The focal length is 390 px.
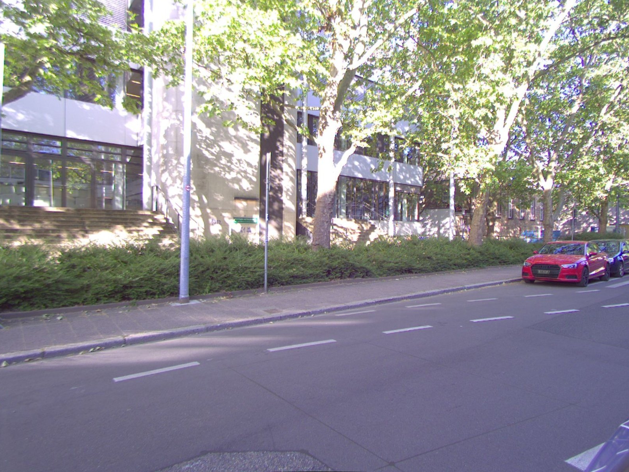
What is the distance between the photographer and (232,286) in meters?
9.04

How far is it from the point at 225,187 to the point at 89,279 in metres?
10.3

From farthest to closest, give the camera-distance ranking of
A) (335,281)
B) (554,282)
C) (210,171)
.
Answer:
(210,171) → (554,282) → (335,281)

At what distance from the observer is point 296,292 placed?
9.29 meters

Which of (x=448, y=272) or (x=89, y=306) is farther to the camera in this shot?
(x=448, y=272)

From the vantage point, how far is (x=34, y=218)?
13.0 m

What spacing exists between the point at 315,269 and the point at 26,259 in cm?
631

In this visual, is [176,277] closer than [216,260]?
Yes

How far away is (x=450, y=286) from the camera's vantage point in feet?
36.5

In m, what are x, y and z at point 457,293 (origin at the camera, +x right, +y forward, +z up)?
(3.83, 10.46, -1.48)

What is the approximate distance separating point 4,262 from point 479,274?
1347 centimetres

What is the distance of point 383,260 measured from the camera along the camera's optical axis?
12714 millimetres

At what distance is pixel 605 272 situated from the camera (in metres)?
13.2

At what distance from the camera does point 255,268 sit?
9517 millimetres

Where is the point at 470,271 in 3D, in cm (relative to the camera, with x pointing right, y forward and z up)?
(590, 1467, -130)

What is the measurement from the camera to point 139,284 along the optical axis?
25.6 ft

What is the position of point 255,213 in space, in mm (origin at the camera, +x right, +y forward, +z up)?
(-2771, 18462, 1034)

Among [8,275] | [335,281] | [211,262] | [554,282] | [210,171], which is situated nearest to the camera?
[8,275]

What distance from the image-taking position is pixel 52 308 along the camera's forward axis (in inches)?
267

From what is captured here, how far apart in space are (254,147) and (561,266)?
43.3 feet

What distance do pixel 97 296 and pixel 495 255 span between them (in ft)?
49.7

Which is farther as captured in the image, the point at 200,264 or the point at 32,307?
the point at 200,264

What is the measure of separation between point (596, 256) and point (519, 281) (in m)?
2.44
